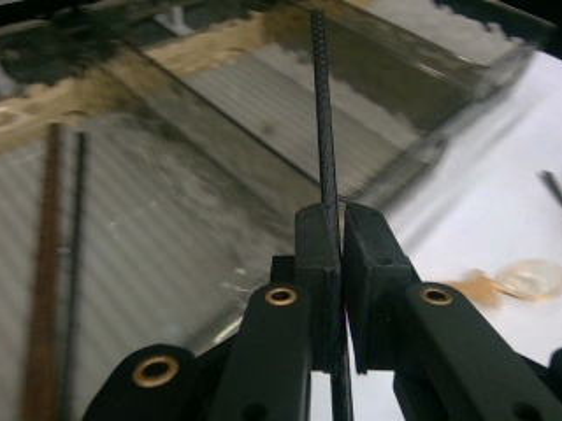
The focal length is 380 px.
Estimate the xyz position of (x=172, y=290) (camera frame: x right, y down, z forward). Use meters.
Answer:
(-0.064, 0.048, 0.232)

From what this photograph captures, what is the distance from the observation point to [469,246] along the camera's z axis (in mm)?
270

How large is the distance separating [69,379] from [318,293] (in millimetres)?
175

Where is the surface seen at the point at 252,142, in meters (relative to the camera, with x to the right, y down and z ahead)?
(-0.016, -0.038, 0.214)

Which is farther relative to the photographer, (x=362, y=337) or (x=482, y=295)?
(x=482, y=295)

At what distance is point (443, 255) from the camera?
0.264 m

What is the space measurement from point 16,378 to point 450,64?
34.9cm

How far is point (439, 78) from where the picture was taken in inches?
11.97

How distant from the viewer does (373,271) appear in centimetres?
7.6

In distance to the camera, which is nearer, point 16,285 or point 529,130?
point 16,285

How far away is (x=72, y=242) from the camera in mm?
248

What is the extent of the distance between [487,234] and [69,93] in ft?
1.127

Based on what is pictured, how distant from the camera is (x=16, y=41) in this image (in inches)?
10.57

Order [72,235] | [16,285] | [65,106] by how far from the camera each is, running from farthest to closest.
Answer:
[65,106]
[72,235]
[16,285]

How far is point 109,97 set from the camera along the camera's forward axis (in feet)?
0.880

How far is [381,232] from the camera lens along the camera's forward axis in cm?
9.0

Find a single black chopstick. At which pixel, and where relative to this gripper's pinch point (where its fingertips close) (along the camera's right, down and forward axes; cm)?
(325, 123), offset (0.0, -3.6, 1.4)

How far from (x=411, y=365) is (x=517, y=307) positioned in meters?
0.220
